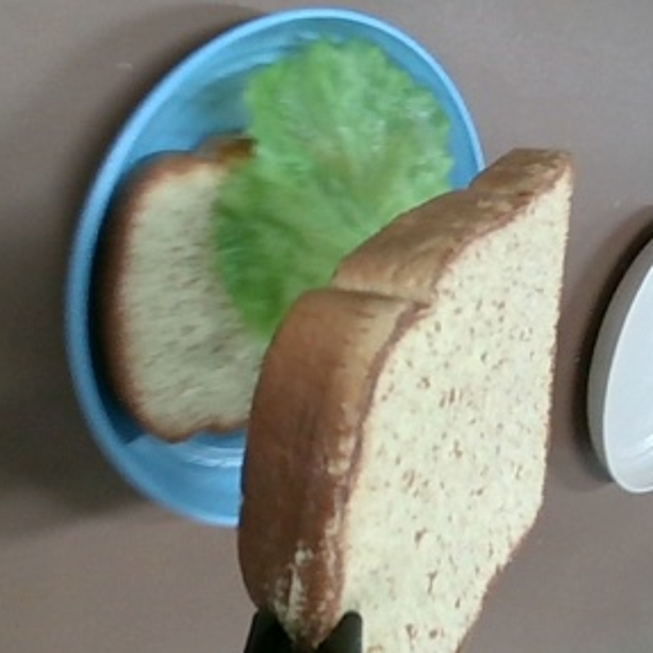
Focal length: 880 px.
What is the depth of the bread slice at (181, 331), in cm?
32.1
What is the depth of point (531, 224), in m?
0.180
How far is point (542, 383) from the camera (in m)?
0.203
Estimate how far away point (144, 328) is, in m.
0.297
